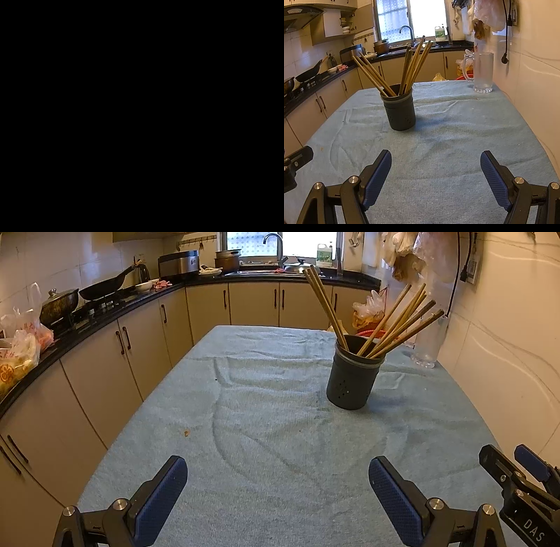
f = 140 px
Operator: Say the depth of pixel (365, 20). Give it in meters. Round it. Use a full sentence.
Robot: As far as I can tell, pixel (365, 20) is 1.7 m from the camera.
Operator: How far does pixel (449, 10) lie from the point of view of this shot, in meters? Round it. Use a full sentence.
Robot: The camera sees pixel (449, 10) at a depth of 1.5 m.
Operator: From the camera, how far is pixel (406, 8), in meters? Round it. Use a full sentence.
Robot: Pixel (406, 8) lies at roughly 1.7 m from the camera.
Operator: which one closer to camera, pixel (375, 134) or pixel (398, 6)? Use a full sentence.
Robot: Between pixel (375, 134) and pixel (398, 6), the one that comes first in depth is pixel (375, 134).
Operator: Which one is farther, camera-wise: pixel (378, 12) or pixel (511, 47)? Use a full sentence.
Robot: Looking at pixel (378, 12) and pixel (511, 47), the one further back is pixel (378, 12).
